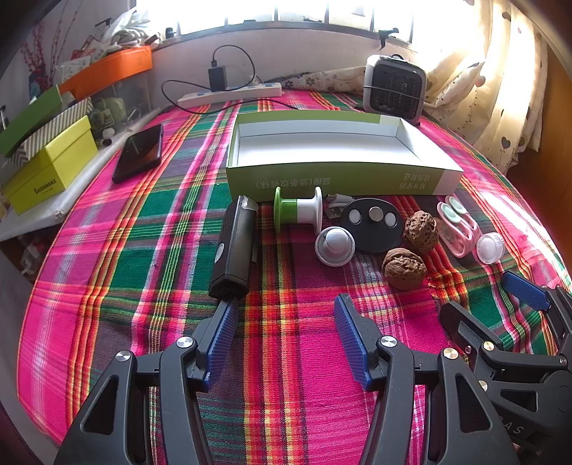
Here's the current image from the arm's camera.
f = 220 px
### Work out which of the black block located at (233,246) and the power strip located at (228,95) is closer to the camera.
black block

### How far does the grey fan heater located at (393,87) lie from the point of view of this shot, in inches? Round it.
11

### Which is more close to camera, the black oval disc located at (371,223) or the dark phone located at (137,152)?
black oval disc

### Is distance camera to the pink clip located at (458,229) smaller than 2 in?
no

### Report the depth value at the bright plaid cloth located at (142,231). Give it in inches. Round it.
6

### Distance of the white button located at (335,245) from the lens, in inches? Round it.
5

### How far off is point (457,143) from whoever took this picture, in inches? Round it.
13

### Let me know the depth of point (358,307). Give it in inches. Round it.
5

